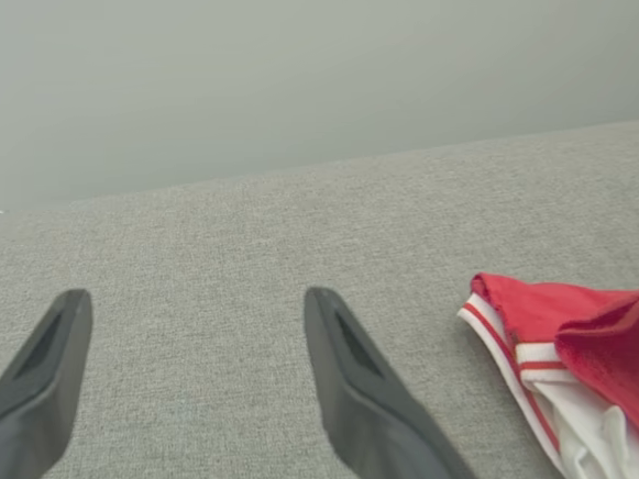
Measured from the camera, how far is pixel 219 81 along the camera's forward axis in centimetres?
62.2

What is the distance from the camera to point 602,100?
71.8 centimetres

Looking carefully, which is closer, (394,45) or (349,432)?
(349,432)

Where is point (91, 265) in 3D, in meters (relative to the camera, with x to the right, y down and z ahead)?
(-0.143, 0.016, 0.322)

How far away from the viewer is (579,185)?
14.90 inches

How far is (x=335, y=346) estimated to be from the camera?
3.62 inches

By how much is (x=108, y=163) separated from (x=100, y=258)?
14.27 inches

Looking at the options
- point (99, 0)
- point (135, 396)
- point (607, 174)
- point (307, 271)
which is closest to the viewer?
point (135, 396)

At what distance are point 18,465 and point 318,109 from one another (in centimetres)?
62.8

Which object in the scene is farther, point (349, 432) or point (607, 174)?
point (607, 174)

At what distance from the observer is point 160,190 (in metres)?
0.430

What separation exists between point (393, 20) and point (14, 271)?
479 millimetres

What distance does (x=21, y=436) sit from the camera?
2.54 inches

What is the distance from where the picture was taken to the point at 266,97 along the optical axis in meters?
0.642

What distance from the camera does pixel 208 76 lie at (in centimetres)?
61.5

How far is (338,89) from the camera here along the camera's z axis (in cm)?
65.3

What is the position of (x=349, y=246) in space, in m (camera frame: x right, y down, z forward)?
(0.016, 0.004, 0.325)

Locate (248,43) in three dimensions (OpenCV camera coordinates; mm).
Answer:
(-79, -217, 604)

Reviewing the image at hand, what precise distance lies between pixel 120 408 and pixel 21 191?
1.784 ft

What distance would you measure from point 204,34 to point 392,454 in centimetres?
59.0

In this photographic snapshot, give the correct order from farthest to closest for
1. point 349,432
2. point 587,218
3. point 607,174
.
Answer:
point 607,174 > point 587,218 > point 349,432

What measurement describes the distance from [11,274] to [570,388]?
0.308 metres

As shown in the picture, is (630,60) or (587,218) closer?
(587,218)
